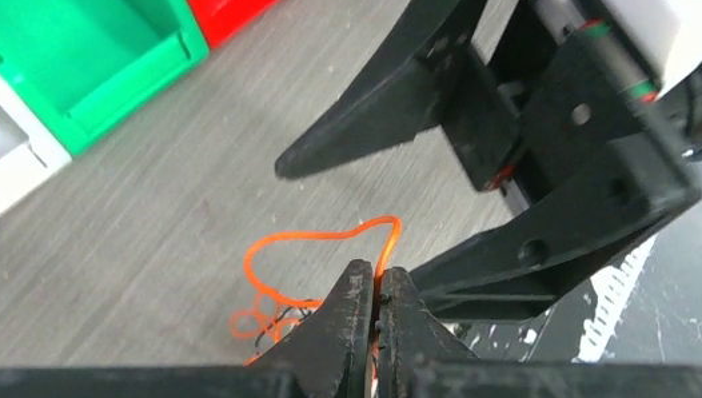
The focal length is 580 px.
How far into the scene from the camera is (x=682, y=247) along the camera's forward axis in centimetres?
57.0

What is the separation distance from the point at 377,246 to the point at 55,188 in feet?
0.791

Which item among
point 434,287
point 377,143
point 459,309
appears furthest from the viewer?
point 377,143

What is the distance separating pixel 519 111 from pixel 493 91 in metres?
0.013

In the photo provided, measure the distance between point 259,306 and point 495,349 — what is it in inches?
8.12

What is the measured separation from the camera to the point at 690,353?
0.549 meters

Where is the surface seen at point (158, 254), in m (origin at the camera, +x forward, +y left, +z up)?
(0.425, 0.139, -0.040)

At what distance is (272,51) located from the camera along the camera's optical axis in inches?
18.77

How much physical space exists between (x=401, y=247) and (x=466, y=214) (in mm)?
70

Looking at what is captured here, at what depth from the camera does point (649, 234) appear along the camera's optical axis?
0.158 m

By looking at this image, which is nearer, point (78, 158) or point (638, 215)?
point (638, 215)

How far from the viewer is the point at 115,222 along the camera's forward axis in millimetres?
420

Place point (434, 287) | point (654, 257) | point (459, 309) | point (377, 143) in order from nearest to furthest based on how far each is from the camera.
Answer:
point (434, 287)
point (459, 309)
point (377, 143)
point (654, 257)

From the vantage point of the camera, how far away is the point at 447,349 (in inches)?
3.39

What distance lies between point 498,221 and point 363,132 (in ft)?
1.023

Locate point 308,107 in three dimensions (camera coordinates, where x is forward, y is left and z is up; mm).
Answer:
(478, 34, 75)

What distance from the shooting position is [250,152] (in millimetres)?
457

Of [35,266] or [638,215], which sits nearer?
[638,215]

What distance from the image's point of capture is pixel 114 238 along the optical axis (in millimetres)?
418

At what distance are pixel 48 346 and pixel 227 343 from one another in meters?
0.117

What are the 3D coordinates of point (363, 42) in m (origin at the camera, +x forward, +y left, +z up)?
(0.503, -0.012, 0.137)

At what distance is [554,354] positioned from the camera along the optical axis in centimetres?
50.5

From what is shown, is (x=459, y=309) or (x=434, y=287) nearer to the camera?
(x=434, y=287)
